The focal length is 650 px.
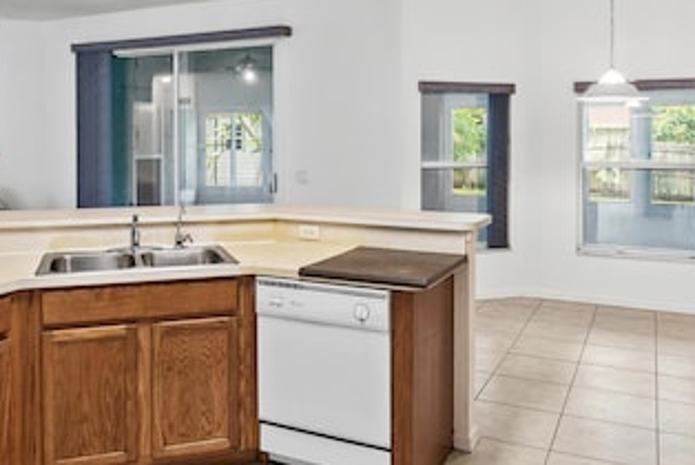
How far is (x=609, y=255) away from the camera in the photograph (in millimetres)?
5657

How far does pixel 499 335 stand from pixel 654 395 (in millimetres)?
1201

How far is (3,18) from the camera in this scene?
6.41 metres

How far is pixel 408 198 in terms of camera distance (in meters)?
5.44

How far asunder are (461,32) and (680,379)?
3054mm

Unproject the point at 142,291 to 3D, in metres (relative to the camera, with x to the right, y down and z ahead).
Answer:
(-0.82, 0.23, 2.58)

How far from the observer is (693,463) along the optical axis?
3031 mm

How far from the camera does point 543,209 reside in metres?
5.80

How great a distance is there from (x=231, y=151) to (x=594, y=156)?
3.28 meters

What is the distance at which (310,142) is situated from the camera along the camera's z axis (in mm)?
5706

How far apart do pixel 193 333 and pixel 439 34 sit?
3.64m

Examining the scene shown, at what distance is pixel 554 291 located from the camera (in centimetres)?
586

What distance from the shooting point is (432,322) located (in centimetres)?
274

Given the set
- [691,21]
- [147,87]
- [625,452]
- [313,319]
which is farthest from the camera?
[147,87]

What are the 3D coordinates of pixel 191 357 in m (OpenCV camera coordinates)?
(-0.65, 0.50, 2.70)

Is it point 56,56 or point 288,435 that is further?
point 56,56

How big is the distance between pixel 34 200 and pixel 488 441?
5.47m

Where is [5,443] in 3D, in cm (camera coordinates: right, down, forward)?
(-128, 78, 244)

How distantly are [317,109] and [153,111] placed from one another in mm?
1872

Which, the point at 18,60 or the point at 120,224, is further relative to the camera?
the point at 18,60

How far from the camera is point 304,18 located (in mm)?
5565

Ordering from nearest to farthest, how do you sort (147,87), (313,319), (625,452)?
1. (313,319)
2. (625,452)
3. (147,87)
